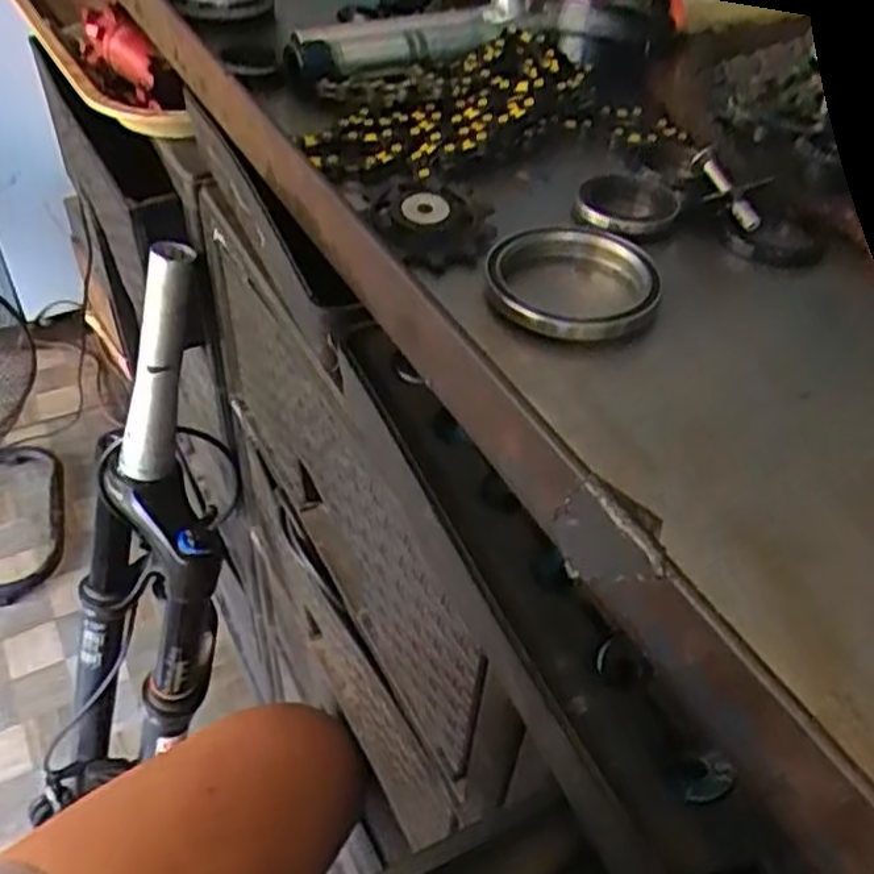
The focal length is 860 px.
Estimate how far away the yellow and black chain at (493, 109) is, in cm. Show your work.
Edge pixels: (310, 163), (666, 118)
Real size ≈ 13.6 cm
Size in pixels = √((666 - 310)² + (163 - 118)²) = 359 px
Distance = focal length × real size / size in pixels = 860 × 13.6 / 359 = 32.6 cm
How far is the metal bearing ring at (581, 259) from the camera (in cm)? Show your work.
Edge pixels: (485, 285), (660, 285)
Real size ≈ 5.1 cm
Size in pixels = 660 - 485 = 175 px
Distance = focal length × real size / size in pixels = 860 × 5.1 / 175 = 25.1 cm
